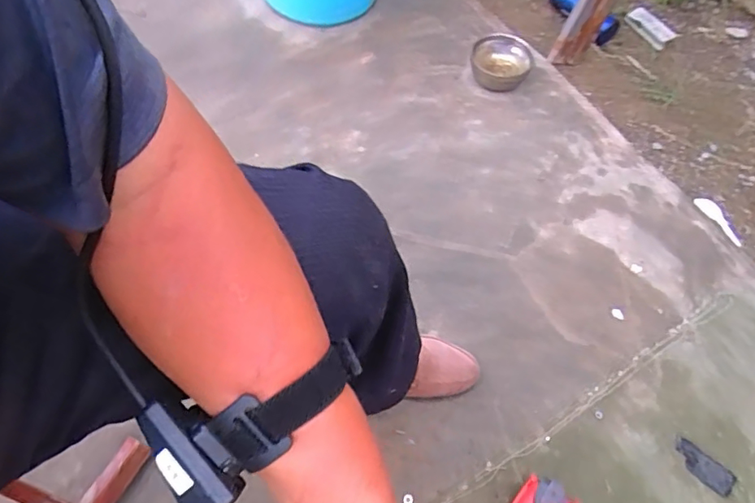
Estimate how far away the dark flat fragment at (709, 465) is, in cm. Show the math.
Endpoints: (675, 443), (734, 487)
Actual span ≈ 10.4 cm
Apparent span = √((734 - 675)² + (487 - 443)²) = 74 px
Focal length ≈ 520 px
Distance from the camera = focal length · actual span / apparent span = 520 · 10.4 / 74 = 73.1 cm
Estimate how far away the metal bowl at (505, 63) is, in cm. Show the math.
Endpoints: (470, 63), (534, 63)
Actual span ≈ 13.5 cm
Apparent span = 534 - 470 = 64 px
Distance from the camera = focal length · actual span / apparent span = 520 · 13.5 / 64 = 109.7 cm
